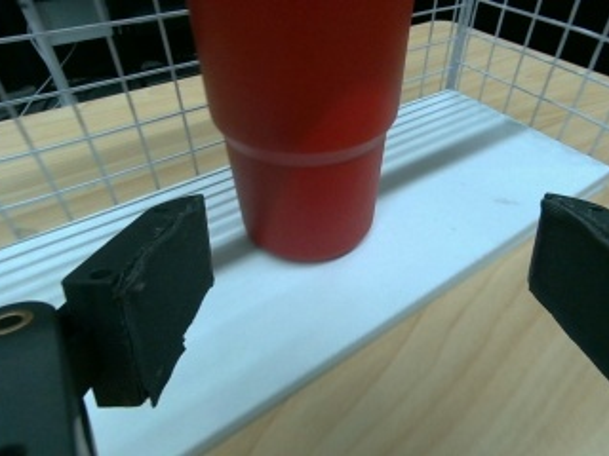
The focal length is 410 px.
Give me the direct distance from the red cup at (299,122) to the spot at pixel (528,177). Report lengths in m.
roughly 0.193 meters
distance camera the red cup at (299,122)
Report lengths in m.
roughly 0.155 meters
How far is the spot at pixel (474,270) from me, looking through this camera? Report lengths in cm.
roughly 22.1 centimeters
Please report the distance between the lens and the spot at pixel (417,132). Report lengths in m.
roughly 0.315 meters
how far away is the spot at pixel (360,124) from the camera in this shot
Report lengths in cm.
roughly 16.2 centimeters
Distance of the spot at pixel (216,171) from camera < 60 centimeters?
yes
